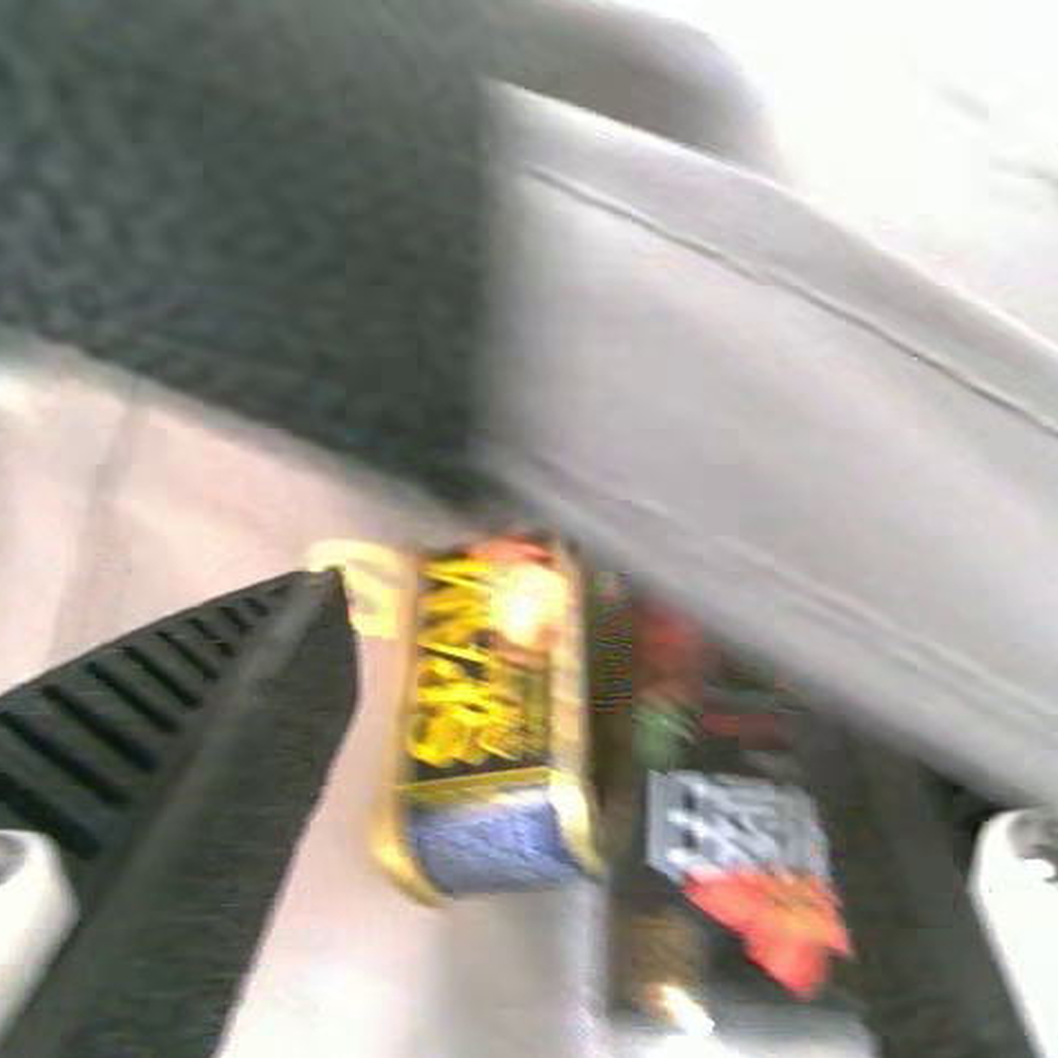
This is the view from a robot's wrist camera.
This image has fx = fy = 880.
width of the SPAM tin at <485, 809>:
4.9cm.
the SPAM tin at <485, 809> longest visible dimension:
9.2cm.
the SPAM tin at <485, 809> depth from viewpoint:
20.9cm.
